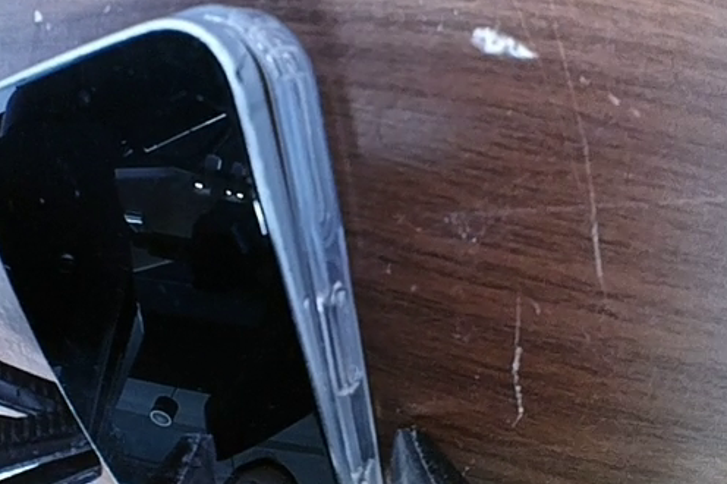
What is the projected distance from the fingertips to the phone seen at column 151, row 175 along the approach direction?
0.011 meters
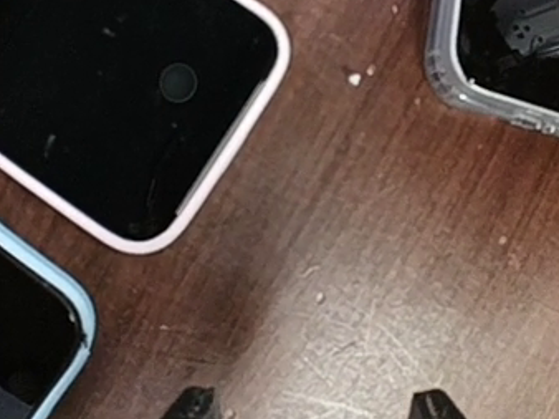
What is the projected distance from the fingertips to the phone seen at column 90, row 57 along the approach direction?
0.070 meters
